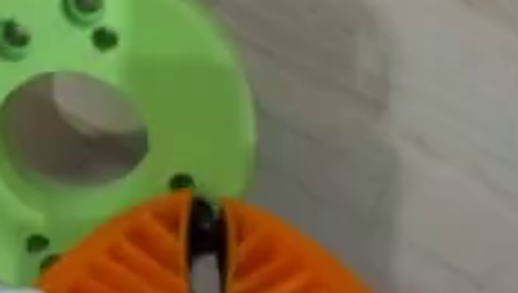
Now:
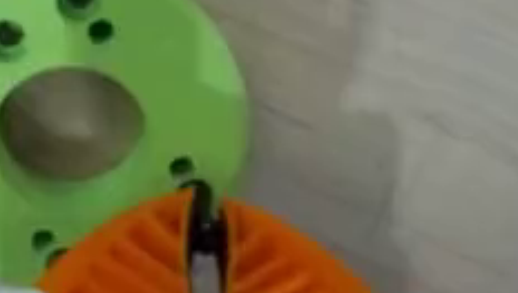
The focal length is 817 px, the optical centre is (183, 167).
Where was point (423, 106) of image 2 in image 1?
[409, 128]
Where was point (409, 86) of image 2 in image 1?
[398, 110]
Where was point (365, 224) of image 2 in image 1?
[359, 230]
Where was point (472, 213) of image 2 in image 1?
[452, 226]
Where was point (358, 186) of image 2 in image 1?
[354, 196]
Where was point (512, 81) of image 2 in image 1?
[485, 111]
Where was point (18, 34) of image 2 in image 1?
moved
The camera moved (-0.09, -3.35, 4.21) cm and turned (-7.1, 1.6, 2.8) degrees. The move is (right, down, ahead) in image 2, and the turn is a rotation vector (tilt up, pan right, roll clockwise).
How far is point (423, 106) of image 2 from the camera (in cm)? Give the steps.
Same point in image 1: (409, 128)
Lens distortion: small
Without the rotation = (409, 128) rotated by (7.1, -1.6, -2.8) degrees = (383, 15)
Shift in y = 15 - 106 = -91 px
Pixels from centre = 15 - 167 = -152 px
Depth = (focal length × move down - pixels from centre × move ahead) / shift = (817 × (-3.35) - (-152) × 4.21) / (-91) = (-2736.95 - (-639.92)) / (-91) = -2097.03 / (-91) = 23.0 cm
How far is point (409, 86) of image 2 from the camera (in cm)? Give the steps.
Same point in image 1: (398, 110)
Lens distortion: small
Without the rotation = (398, 110) rotated by (7.1, -1.6, -2.8) degrees = (372, -2)
Shift in y = -2 - 86 = -88 px
Pixels from centre = -2 - 167 = -169 px
Depth = (focal length × move down - pixels from centre × move ahead) / shift = (817 × (-3.35) - (-169) × 4.21) / (-88) = (-2736.95 - (-711.49)) / (-88) = -2025.46 / (-88) = 23.0 cm
